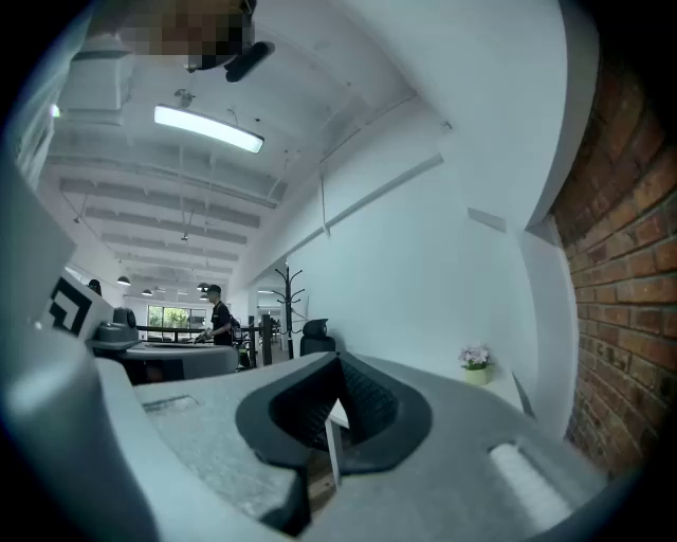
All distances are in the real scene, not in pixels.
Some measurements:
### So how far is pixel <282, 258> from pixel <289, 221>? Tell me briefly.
Pixel <282, 258> and pixel <289, 221> are 653 mm apart.

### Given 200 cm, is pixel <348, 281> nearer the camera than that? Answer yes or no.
Yes

